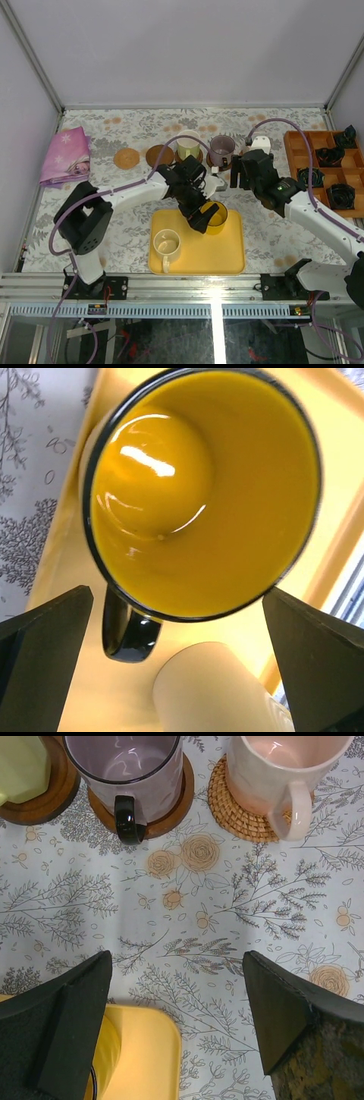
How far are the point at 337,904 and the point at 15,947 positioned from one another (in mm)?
329

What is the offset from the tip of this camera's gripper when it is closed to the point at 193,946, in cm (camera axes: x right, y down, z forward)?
(1.3, 0.8, 14.6)

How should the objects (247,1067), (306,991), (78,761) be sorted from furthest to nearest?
(247,1067), (78,761), (306,991)

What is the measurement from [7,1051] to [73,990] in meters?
0.036

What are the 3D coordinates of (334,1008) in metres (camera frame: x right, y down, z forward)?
(0.039, 0.023, 0.076)

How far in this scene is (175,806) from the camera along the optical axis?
0.961ft

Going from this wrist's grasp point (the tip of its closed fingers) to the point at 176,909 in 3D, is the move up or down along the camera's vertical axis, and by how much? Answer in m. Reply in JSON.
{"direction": "up", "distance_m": 0.028}

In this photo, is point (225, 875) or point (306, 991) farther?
point (225, 875)

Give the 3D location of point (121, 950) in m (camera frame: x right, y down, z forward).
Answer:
(-0.061, 0.032, 0.297)

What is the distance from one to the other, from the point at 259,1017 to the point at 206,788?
0.838ft

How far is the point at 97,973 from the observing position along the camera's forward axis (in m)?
0.123

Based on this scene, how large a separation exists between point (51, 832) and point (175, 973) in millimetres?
196

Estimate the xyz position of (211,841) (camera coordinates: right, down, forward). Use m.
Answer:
(0.030, -0.078, 0.304)

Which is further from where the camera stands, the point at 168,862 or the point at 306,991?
the point at 168,862

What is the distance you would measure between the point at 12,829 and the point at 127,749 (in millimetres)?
147

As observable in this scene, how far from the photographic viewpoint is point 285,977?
0.105 metres

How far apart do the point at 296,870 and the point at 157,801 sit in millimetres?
153

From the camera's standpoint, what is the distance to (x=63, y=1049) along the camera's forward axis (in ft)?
0.287

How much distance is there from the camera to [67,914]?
30.2 cm

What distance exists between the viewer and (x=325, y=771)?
0.715 feet

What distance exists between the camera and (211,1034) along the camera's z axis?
28.8cm

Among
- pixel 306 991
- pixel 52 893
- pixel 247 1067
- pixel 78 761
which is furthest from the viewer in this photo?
pixel 52 893

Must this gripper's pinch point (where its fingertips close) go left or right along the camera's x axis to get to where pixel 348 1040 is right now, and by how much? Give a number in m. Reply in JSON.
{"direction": "right", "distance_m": 0.035}

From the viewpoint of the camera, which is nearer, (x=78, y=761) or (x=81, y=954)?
(x=78, y=761)

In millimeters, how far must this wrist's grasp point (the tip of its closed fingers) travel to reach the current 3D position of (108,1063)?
157

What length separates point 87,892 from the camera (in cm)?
30.3

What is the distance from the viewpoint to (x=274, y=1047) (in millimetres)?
103
